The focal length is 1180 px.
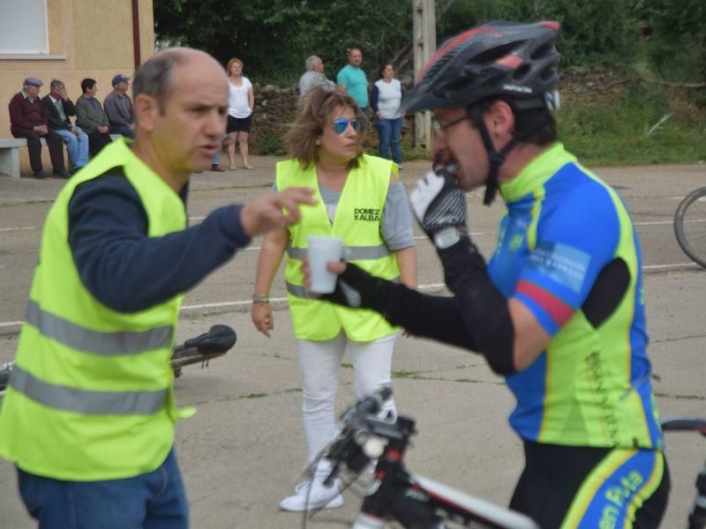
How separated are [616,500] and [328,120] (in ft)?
10.1

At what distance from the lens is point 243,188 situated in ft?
63.5

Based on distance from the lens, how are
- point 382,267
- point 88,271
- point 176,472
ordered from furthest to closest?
point 382,267, point 176,472, point 88,271

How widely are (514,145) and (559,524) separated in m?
0.88

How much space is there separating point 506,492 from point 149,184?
319cm

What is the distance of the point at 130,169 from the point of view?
2.86 metres

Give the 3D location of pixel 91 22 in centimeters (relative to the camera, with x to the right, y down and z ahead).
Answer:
(-506, -469, 2292)

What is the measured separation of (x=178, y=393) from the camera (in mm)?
7205

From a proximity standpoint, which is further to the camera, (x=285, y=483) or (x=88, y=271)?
(x=285, y=483)

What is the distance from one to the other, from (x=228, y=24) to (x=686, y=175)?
44.3 ft

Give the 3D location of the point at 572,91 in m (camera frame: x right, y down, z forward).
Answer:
(5.53, -4.38, 29.73)

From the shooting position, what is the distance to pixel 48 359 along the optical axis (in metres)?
2.88

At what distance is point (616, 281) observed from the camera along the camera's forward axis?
2.60m

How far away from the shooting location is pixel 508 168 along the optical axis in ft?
9.00

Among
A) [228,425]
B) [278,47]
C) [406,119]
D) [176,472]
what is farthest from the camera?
[278,47]

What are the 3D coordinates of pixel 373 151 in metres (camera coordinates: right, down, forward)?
(0.44, -2.39, 24.86)

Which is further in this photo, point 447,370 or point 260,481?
point 447,370

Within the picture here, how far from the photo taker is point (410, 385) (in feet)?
24.2

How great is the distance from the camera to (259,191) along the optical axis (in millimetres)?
18722

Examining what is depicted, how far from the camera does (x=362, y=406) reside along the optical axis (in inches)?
98.3

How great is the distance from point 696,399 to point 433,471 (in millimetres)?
2035

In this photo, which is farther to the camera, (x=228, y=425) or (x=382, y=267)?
(x=228, y=425)

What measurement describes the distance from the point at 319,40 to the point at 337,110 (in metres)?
28.0
